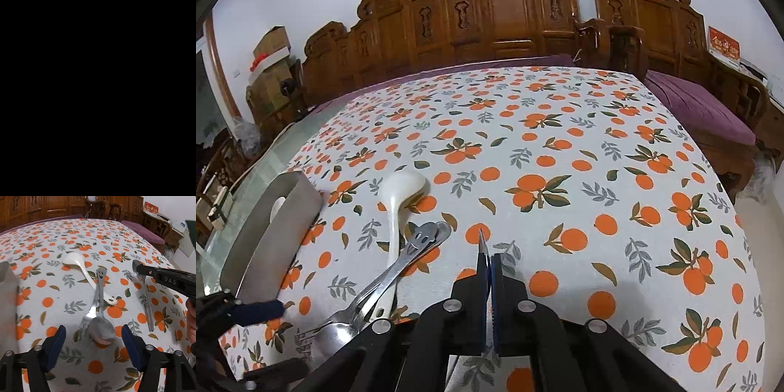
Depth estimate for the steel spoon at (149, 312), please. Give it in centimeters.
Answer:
19.5 cm
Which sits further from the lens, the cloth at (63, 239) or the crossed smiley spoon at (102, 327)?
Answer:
the cloth
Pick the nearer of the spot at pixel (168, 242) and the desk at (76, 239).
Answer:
the desk at (76, 239)
